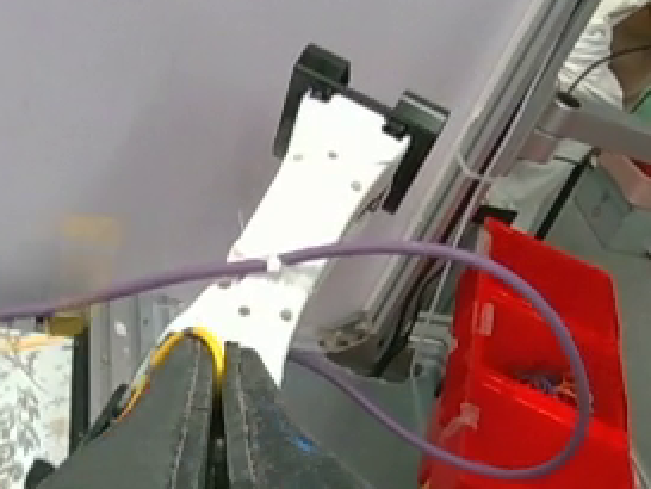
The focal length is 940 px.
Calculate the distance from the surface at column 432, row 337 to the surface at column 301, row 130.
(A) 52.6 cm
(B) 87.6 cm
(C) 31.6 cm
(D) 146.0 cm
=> A
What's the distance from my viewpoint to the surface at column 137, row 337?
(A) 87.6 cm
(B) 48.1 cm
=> A
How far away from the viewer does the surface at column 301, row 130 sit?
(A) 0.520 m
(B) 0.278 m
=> A
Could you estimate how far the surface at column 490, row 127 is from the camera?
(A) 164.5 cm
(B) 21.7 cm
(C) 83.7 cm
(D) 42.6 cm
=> C
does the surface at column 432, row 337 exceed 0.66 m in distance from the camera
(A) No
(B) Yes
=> B
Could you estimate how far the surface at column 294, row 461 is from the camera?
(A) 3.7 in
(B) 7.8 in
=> A
